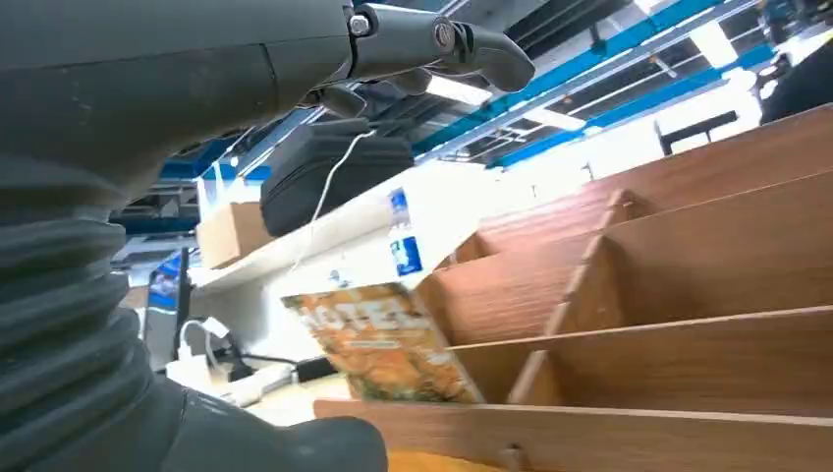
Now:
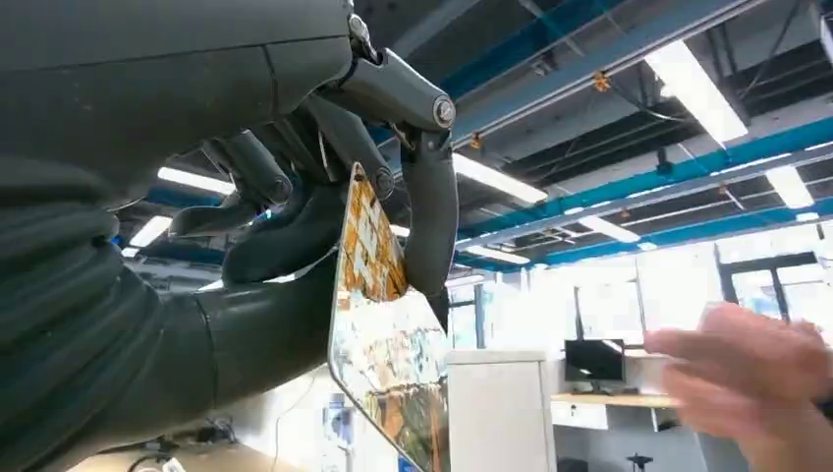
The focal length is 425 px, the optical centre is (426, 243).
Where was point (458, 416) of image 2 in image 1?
[438, 220]
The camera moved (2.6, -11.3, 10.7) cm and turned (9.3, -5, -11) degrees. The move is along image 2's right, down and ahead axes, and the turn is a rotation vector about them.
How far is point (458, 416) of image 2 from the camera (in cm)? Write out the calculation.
In image 1: (438, 220)
Lens distortion: small
With the camera's turn undone = (438, 220) rotated by (-9.3, 5, 11) degrees = (473, 295)
Shift in y = 295 - 416 = -121 px
Pixels from centre = 295 - 243 = 52 px
Depth = (focal length · move down - pixels from centre · move ahead) / shift = (425 · (-11.3) - 52 · 10.7) / (-121) = (-4802.5 - 556.4) / (-121) = -5358.9 / (-121) = 44.3 cm
